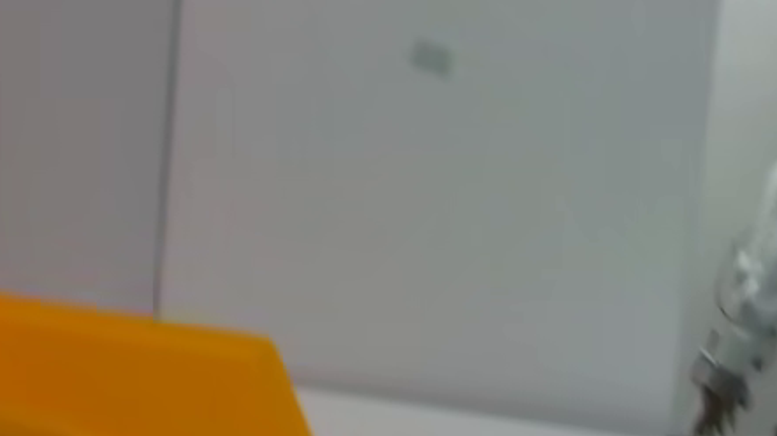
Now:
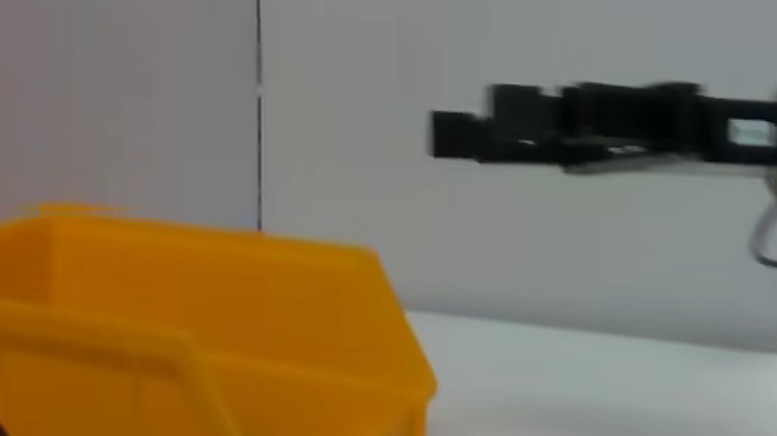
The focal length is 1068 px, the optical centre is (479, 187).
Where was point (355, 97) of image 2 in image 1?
[265, 177]
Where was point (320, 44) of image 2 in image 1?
[233, 123]
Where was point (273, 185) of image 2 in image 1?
[175, 261]
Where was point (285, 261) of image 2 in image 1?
[180, 347]
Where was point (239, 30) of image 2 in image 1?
[151, 105]
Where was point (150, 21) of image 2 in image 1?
[59, 95]
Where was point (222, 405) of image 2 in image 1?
out of view
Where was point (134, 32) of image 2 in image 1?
[42, 105]
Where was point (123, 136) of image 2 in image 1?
[23, 209]
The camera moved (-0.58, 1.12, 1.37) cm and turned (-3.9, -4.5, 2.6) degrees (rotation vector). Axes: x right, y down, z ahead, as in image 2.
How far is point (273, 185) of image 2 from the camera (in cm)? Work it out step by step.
Match in image 1: (175, 261)
Lens distortion: small
Without the rotation = (175, 261) rotated by (3.9, 4.5, -2.6) degrees = (267, 199)
Disparity in y = 199 - 185 = 14 px
Pixels from centre = 199 - 187 = 12 px
Depth = (focal length * move down - pixels from centre * move ahead) / disparity = (1068 * 1.12 - 12 * 1.37) / 14 = (1196.16 - 16.44) / 14 = 1179.72 / 14 = 84.3 cm
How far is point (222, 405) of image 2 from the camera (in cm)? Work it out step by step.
Match in image 1: out of view, so can't triangulate
Depth ~ 36.8 cm
